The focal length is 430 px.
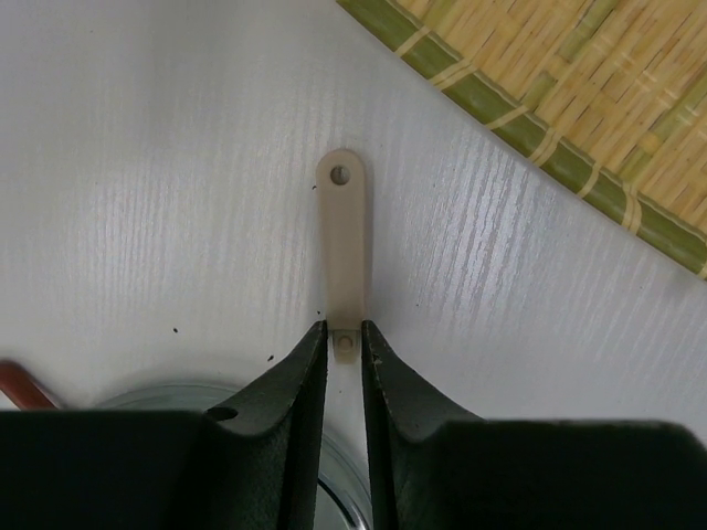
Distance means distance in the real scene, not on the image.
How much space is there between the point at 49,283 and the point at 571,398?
0.628 ft

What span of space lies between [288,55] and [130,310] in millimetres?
102

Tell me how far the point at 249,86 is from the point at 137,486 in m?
0.121

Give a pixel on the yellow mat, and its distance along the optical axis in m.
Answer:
(576, 98), 0.116 m

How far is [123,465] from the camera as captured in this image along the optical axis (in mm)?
31

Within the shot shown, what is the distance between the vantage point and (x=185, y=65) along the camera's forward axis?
127 millimetres

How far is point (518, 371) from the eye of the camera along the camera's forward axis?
15.3 centimetres

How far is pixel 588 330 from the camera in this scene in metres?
0.146

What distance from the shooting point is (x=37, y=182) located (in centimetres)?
14.0

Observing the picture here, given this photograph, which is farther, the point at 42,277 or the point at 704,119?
the point at 42,277

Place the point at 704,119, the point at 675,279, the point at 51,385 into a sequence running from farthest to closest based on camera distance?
the point at 51,385, the point at 675,279, the point at 704,119

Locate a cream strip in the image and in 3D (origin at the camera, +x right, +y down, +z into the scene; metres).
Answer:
(344, 220), at (-0.003, -0.015, 0.136)

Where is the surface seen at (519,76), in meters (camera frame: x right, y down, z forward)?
(0.045, -0.052, 0.115)

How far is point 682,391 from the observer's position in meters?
0.152

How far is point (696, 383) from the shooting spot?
150mm

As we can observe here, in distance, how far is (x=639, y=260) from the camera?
0.138 m

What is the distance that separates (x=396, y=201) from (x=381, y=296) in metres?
0.032

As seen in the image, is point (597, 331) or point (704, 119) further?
point (597, 331)

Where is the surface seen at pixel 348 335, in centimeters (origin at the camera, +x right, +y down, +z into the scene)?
(-0.2, 2.3, 15.0)
